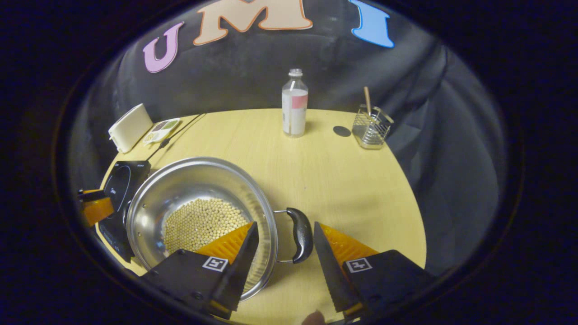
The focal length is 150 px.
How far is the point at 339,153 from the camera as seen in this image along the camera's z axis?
0.329 m

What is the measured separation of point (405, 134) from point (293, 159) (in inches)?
22.80

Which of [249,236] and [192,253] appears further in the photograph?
[249,236]

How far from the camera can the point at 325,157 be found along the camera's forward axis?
319mm

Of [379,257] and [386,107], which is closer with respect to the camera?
[379,257]

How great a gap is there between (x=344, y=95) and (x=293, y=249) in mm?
509

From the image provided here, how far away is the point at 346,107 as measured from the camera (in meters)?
0.457

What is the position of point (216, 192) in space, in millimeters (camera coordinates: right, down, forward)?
(-135, 56, 237)

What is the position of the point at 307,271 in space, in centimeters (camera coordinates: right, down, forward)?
(2.8, 18.0, 16.4)

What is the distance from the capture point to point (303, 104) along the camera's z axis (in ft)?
0.966

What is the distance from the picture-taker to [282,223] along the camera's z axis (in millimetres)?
220

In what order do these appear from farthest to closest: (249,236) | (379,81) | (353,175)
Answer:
(379,81), (353,175), (249,236)

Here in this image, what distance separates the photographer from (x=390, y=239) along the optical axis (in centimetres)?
18.8

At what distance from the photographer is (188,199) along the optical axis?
0.749 feet

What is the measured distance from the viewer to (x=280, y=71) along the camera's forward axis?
13.90 inches

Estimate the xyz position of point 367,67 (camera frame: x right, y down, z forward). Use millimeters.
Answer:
(244, -352, 302)

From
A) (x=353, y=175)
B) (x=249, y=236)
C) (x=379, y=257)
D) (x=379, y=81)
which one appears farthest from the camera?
(x=379, y=81)

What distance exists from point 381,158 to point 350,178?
129mm

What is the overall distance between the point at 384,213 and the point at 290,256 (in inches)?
7.71

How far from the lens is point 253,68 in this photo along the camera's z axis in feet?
1.109

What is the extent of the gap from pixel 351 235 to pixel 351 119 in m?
0.409

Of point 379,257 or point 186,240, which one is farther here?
point 186,240

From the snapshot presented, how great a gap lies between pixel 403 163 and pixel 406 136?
16.8 centimetres
